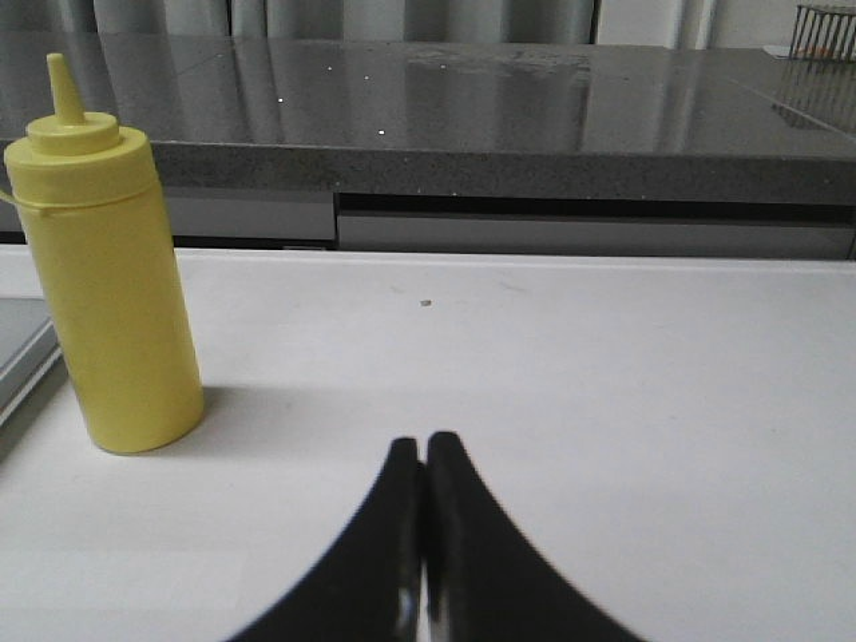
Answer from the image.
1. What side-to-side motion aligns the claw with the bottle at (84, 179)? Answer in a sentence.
Centering the tool tip on the bottle at (84, 179) calls for a sideways translation of 15.0 centimeters left.
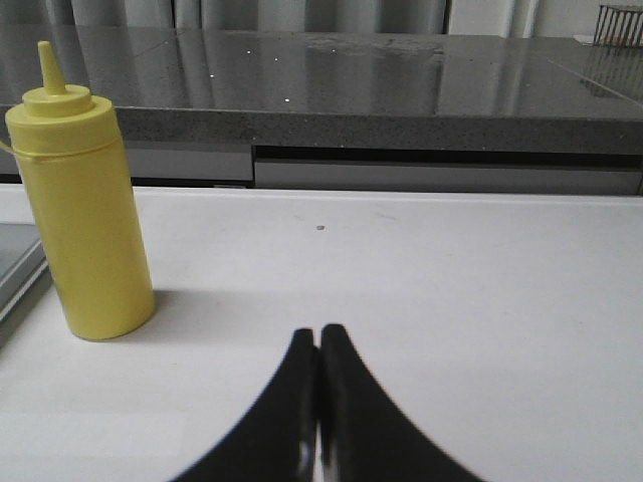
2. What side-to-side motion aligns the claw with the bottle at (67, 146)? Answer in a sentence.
Centering the tool tip on the bottle at (67, 146) calls for a sideways translation of 14.9 centimeters left.
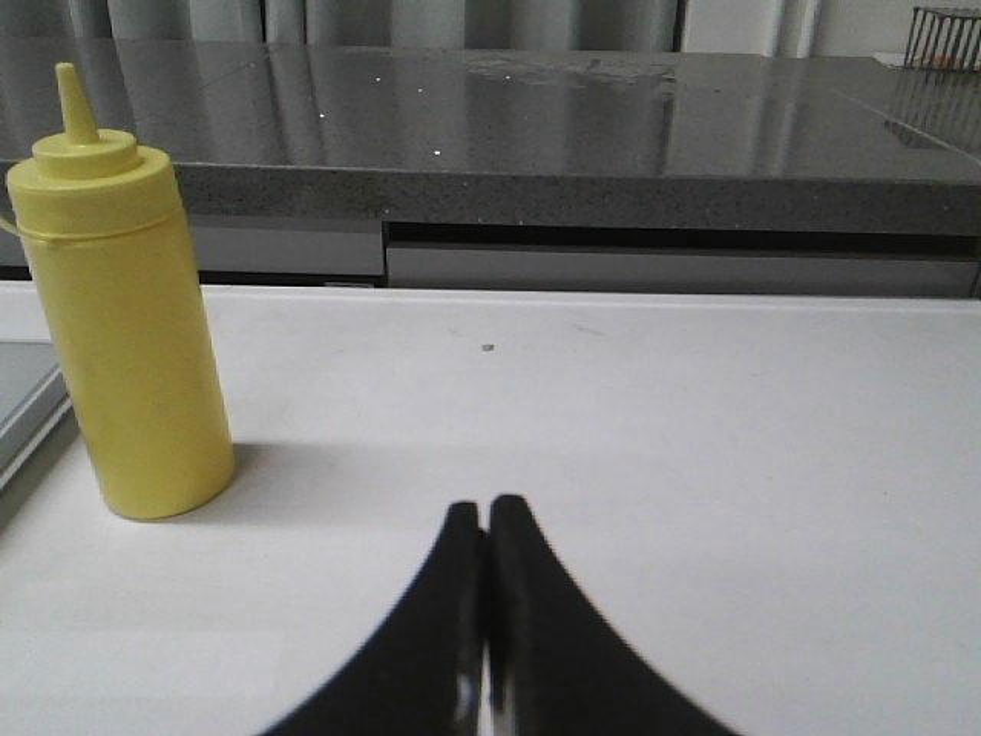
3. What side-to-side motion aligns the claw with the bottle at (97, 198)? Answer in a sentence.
Centering the tool tip on the bottle at (97, 198) calls for a sideways translation of 15.0 centimeters left.
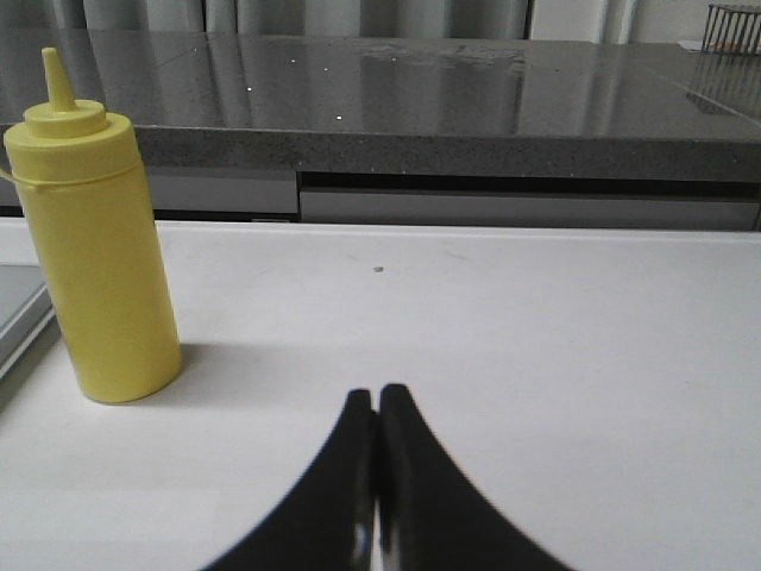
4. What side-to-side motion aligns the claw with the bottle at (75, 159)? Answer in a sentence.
Centering the tool tip on the bottle at (75, 159) calls for a sideways translation of 15.0 centimeters left.
